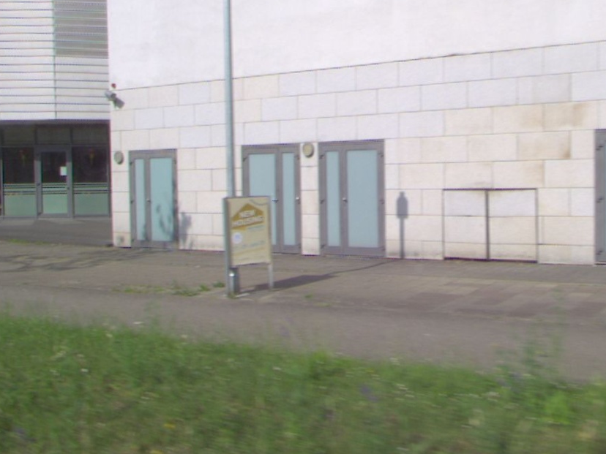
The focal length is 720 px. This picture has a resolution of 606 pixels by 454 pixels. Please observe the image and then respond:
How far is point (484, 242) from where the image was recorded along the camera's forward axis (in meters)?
12.3

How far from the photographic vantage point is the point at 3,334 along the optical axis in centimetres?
676

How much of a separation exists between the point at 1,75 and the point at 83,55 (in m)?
2.81

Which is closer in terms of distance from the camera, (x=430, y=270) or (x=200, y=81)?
(x=430, y=270)

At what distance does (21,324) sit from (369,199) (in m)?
7.66

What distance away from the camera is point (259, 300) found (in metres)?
9.24

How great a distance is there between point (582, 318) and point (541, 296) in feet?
4.49

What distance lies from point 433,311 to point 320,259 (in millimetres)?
6000

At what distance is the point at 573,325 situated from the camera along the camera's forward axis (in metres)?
6.83

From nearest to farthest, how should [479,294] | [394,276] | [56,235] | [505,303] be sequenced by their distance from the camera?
1. [505,303]
2. [479,294]
3. [394,276]
4. [56,235]

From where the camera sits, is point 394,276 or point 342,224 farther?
point 342,224

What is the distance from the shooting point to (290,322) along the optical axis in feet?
25.3

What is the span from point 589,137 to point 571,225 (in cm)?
144

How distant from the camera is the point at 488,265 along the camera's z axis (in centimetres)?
1209

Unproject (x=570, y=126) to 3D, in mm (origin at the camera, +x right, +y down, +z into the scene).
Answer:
(4444, -1610, 11413)

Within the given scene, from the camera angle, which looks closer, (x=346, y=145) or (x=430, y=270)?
(x=430, y=270)

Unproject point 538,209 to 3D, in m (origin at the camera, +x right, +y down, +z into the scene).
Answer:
(4.01, -0.28, 11.81)

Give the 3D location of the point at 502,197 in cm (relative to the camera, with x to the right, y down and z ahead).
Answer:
(347, -48, 1215)

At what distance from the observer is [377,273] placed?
11.7 m

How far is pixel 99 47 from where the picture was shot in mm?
25516

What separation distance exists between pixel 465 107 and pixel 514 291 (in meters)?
4.40

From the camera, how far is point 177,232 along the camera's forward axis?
16638 millimetres

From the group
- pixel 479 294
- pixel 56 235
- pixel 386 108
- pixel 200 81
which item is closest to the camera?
pixel 479 294
